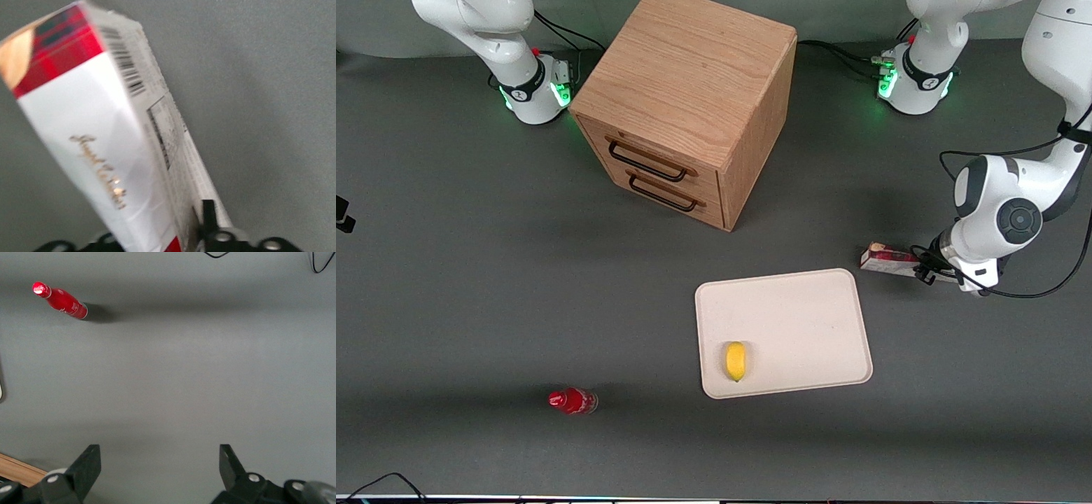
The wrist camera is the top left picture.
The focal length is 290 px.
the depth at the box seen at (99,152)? Roughly 4 in.
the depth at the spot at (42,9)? Roughly 7 in.
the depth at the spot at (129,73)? Roughly 4 in.
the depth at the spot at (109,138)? Roughly 4 in.
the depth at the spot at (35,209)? Roughly 8 in.
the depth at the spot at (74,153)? Roughly 4 in.
